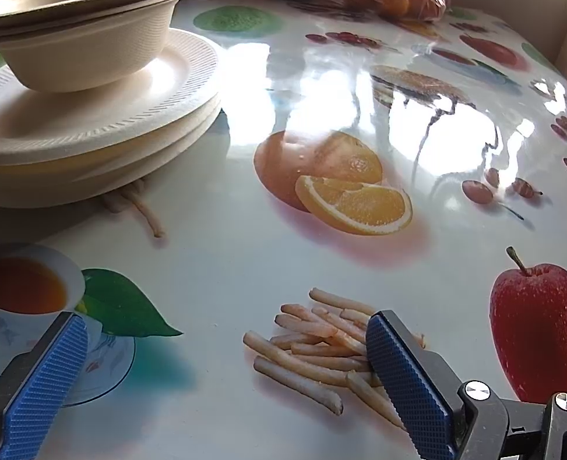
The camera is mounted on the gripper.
the spot at pixel (x=411, y=85) camera depth: 24.7 centimetres
the spot at pixel (x=43, y=396) range from camera: 6.8 centimetres
estimated depth of the spot at pixel (x=107, y=397): 9.5 centimetres
the spot at pixel (x=239, y=352) camera distance: 11.2 centimetres
